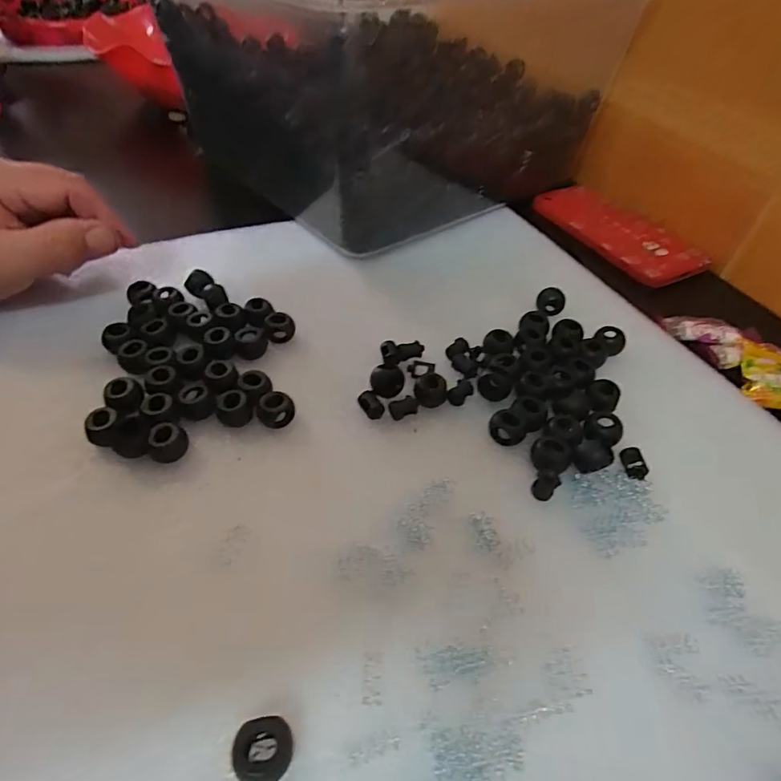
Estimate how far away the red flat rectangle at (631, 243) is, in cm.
39.2
